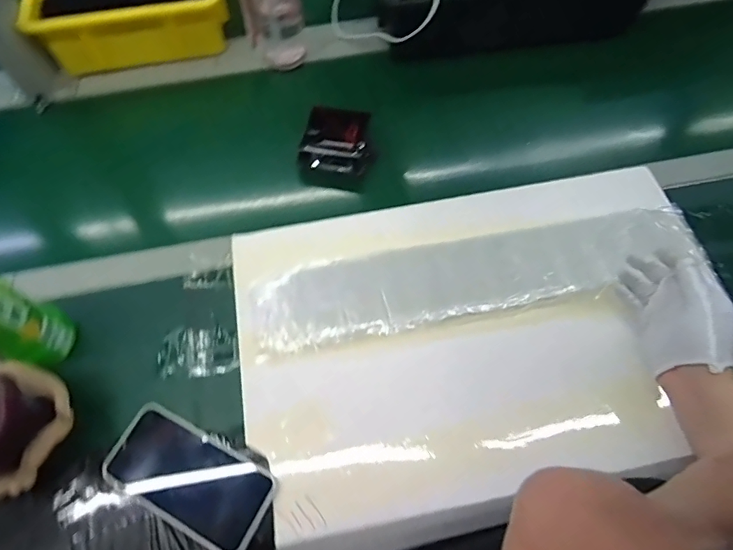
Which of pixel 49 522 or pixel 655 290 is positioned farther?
pixel 655 290

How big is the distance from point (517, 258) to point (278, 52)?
1.581 feet

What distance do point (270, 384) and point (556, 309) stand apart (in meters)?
0.318

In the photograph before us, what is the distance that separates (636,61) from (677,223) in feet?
1.285

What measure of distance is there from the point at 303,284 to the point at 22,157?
0.556 metres

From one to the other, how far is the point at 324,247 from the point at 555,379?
314 millimetres

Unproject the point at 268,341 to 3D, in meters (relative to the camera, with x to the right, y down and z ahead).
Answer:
(-0.105, 0.071, 0.487)

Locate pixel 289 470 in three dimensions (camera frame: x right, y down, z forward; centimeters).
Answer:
(-7.4, 18.8, 43.8)

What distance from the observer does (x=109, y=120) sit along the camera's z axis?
28.55 inches

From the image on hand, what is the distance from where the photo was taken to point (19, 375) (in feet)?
1.431

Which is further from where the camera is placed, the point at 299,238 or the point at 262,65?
the point at 262,65

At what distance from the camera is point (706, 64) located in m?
0.745

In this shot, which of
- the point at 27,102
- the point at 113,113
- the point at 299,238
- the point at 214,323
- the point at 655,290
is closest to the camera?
the point at 655,290

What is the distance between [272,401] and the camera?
46.2cm

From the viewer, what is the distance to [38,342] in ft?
1.465

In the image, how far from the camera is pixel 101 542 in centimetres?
41.2

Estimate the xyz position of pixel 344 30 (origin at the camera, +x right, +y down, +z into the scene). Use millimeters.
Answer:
(-34, -382, 711)

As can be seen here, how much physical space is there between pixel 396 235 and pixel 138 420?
1.150 feet

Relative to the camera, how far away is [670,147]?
779 mm

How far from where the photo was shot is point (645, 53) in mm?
759

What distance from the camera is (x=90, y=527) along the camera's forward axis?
0.412 m

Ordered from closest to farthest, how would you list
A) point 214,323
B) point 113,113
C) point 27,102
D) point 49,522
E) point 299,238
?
point 49,522
point 214,323
point 299,238
point 27,102
point 113,113

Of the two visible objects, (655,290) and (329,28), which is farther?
(329,28)
